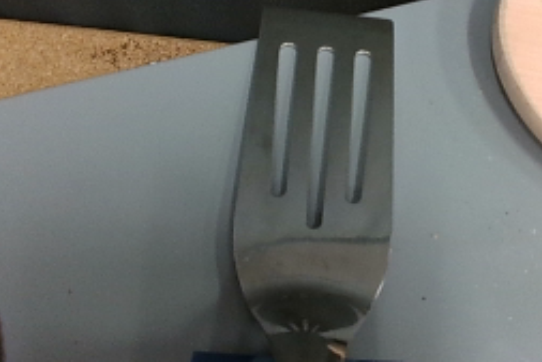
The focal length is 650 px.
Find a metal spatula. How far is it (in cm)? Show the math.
Location: (315, 189)
Edge pixels: (241, 185), (391, 188)
Size in the image = √((391 - 241)² + (188 - 185)²) = 150 px
Real size ≈ 4.1 cm
Depth = focal length · real size / size in the image = 650 · 4.1 / 150 = 17.8 cm
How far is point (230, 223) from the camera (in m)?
0.176
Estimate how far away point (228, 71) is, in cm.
19.4
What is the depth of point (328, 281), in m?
0.168
